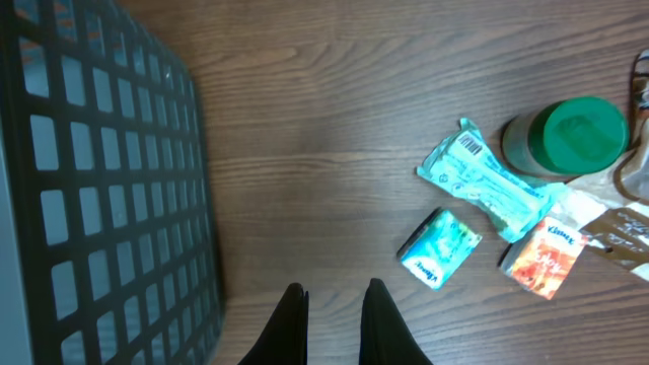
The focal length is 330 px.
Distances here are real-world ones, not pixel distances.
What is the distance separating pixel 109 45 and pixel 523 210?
1.221ft

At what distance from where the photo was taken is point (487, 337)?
1.215 feet

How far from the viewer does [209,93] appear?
390mm

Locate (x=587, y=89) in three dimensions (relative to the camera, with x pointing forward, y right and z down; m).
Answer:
(0.345, 0.277, -0.099)

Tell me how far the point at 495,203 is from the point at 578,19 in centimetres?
21.5

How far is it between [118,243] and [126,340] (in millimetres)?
56

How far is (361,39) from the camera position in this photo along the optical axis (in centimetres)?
36.8

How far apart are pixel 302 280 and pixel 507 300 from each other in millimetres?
232

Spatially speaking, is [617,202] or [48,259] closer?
[48,259]

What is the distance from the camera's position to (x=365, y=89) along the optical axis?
0.370 meters

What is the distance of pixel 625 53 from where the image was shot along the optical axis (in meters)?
0.339

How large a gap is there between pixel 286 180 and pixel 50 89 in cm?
24.8

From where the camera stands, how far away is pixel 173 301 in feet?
0.843

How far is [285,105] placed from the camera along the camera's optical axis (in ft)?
1.251

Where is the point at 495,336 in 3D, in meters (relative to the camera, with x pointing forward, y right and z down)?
(0.369, 0.192, 0.173)

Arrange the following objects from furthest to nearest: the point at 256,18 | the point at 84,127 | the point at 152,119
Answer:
the point at 256,18 > the point at 152,119 > the point at 84,127

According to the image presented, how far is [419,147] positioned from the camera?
1.205ft

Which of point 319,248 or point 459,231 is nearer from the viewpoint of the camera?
point 459,231

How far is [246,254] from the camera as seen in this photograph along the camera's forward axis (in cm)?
39.6

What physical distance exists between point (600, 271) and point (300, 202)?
337 mm

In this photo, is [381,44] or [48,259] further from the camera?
[381,44]

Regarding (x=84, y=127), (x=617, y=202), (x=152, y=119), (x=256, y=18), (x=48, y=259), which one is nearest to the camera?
(x=48, y=259)

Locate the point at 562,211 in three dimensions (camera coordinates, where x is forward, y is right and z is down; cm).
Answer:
(34.6, 25.1, 3.0)
